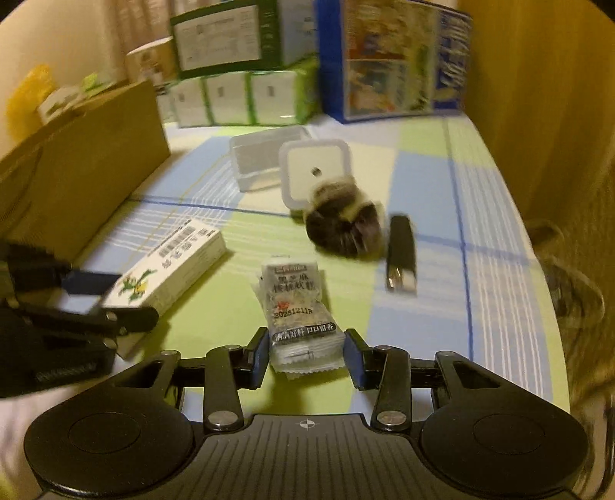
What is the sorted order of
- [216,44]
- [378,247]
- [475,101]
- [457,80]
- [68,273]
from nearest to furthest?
[68,273] < [378,247] < [216,44] < [457,80] < [475,101]

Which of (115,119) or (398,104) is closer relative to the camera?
(115,119)

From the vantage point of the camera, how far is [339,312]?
0.647 ft

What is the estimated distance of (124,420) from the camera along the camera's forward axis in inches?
1.90

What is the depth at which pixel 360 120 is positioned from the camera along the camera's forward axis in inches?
16.56

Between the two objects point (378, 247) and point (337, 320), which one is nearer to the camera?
point (337, 320)

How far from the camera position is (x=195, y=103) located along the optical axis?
16.70 inches

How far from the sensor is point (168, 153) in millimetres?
386

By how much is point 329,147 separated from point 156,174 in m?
0.258

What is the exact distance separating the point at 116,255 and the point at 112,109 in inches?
7.13

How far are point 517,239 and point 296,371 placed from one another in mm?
256

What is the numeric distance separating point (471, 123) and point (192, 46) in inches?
20.74

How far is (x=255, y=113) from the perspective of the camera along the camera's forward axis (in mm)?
417

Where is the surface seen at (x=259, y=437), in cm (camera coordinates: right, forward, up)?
(-1.0, 5.2, -3.6)

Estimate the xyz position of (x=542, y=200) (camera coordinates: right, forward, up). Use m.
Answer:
(0.652, 0.580, 0.181)

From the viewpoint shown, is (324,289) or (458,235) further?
(458,235)

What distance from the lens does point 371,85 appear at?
0.381 metres

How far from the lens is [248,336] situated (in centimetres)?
18.7

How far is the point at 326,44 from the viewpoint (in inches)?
13.78

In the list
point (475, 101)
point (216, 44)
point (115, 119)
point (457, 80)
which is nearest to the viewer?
point (115, 119)

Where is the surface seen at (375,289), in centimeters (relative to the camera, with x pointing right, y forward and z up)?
(5.1, 20.9, -1.7)

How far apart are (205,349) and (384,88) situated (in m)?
0.447

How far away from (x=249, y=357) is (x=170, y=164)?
373mm
